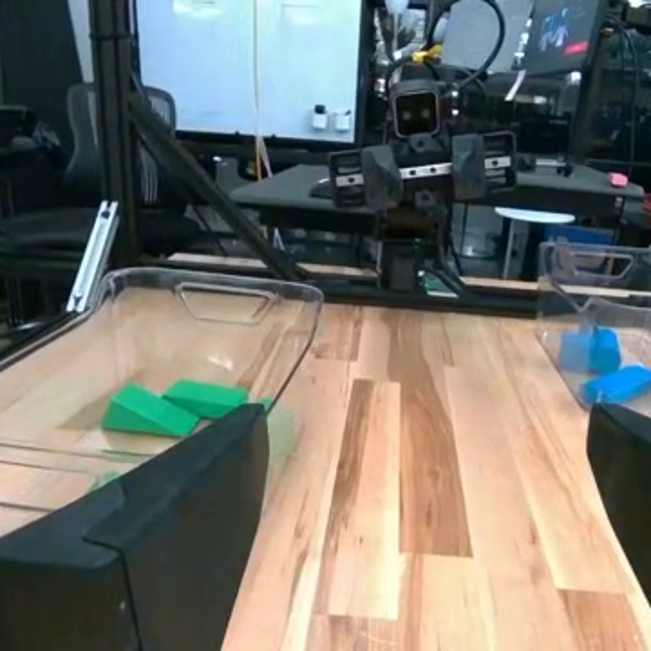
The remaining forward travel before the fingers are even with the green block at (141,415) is 28.4cm.
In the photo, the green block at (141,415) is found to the left of the gripper.
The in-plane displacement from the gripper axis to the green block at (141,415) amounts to 18.7cm to the left and 15.6cm down.
